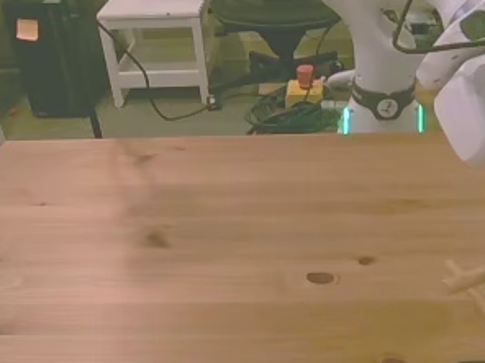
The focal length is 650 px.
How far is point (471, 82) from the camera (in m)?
0.49
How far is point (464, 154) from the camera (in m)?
0.49
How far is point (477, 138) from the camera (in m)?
0.48
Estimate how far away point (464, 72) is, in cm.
48.7
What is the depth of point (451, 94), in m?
0.49
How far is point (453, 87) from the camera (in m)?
0.49
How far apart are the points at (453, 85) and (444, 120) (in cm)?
3.0
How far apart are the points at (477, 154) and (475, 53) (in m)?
0.08
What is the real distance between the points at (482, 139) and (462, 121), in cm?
2.1
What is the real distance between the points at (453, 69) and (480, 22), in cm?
4.8
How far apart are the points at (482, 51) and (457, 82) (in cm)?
3.6
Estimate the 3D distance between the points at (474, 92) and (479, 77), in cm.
1.9
